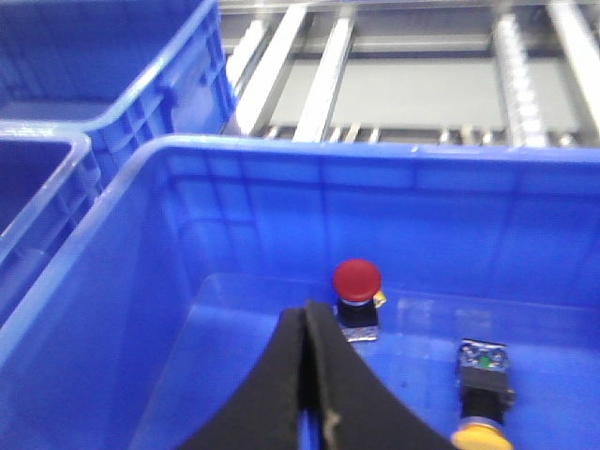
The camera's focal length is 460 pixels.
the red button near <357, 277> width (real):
1.4 inches
